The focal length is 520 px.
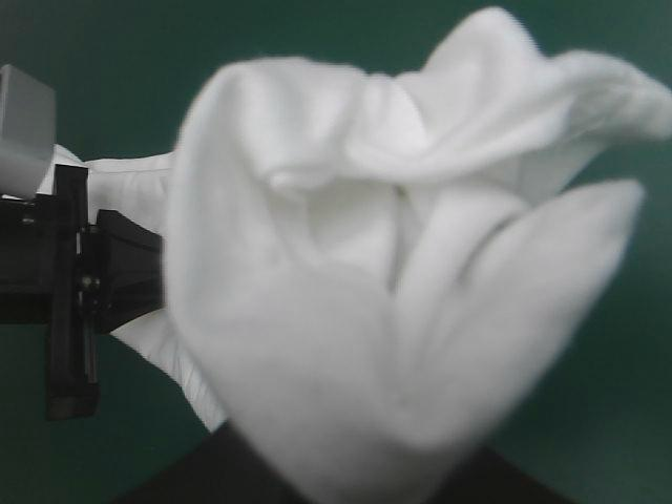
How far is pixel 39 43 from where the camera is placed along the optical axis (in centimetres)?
51.7

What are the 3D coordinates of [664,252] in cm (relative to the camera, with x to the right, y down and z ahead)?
(12.4, 0.9, 19.7)

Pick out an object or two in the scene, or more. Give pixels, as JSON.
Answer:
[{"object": "bunched white wad", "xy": [357, 295]}]

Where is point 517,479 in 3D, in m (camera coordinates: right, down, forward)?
(0.022, 0.031, 0.064)

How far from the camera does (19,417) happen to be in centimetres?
45.3

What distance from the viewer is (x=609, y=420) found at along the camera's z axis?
20.1cm

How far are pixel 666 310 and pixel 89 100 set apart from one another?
0.439 metres

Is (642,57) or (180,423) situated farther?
(180,423)

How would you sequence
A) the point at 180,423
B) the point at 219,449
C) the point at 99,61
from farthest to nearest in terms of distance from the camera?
the point at 99,61 > the point at 180,423 > the point at 219,449

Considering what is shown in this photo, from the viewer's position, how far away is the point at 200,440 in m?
0.323

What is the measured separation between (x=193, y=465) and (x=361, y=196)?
8.0 cm

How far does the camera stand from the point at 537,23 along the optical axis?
234mm

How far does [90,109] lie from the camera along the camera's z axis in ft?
1.451

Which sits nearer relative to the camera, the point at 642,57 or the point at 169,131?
the point at 642,57

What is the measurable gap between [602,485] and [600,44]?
176 mm

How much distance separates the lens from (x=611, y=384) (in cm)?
20.2

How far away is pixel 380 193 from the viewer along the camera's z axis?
13.3 cm

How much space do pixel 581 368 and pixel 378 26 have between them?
19.7 centimetres
